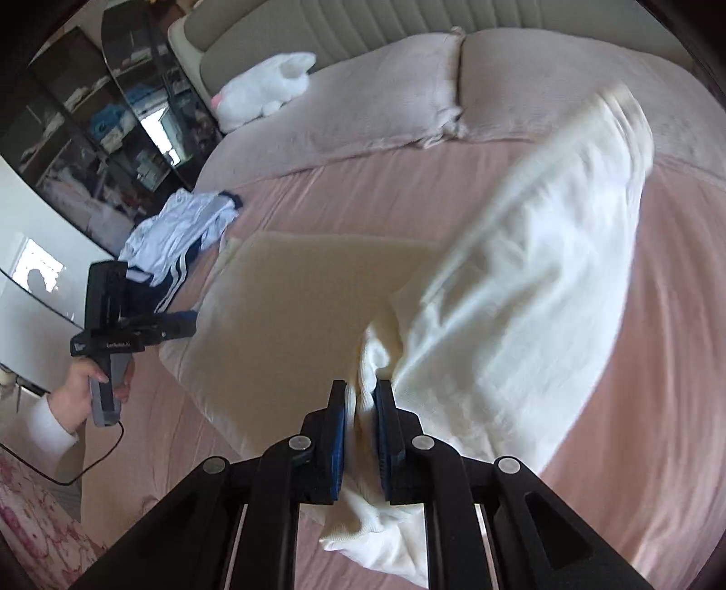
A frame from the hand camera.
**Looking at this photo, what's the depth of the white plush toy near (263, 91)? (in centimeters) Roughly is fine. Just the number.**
47

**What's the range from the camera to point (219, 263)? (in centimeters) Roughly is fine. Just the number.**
38

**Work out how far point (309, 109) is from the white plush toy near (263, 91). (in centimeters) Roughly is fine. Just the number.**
20

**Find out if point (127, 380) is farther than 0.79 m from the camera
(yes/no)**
No.

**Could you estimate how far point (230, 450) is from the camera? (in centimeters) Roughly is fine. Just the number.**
23

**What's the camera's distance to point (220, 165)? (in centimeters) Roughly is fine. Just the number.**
50

